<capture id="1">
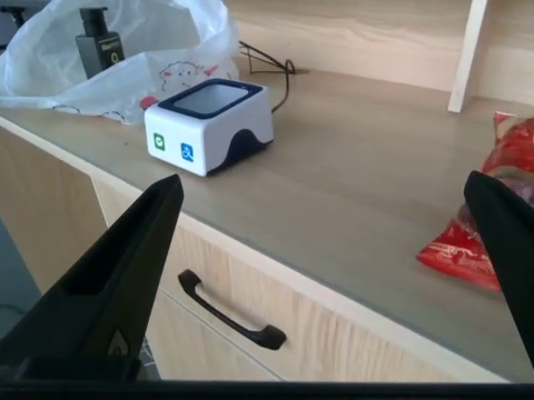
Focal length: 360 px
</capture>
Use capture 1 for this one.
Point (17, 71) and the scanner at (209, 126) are 36 centimetres apart.
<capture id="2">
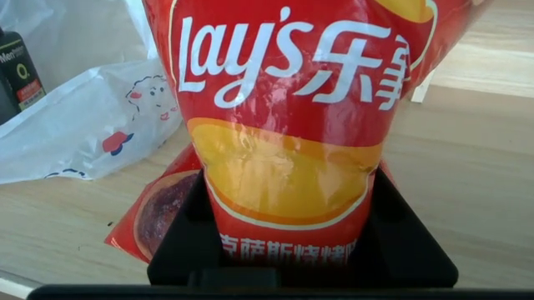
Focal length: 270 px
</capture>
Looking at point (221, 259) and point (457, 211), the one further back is point (457, 211).
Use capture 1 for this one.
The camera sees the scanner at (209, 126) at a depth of 36 centimetres.
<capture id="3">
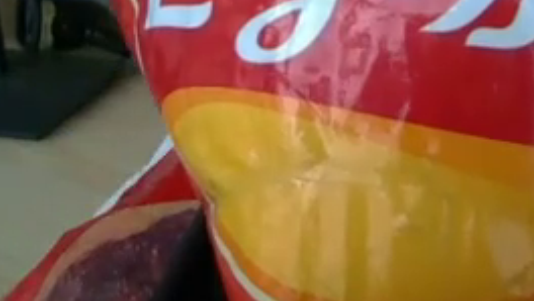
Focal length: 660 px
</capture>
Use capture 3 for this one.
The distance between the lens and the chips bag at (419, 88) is 6 centimetres.
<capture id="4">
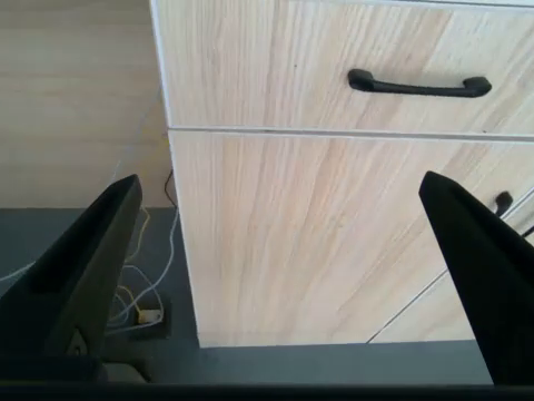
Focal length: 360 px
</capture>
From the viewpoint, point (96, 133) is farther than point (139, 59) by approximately 16 centimetres.
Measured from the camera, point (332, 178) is 40 centimetres away.
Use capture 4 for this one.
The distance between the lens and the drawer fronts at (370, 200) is 44 centimetres.
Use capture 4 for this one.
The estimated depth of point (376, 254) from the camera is 55 centimetres.
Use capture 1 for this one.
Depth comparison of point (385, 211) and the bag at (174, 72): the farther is the bag at (174, 72).
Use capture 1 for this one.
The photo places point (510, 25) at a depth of 45 centimetres.
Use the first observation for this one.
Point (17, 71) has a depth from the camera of 54 centimetres.
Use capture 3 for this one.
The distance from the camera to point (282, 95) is 6 centimetres.
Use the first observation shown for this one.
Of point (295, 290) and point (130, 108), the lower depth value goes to point (295, 290).
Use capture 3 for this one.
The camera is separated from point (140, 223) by 11 centimetres.
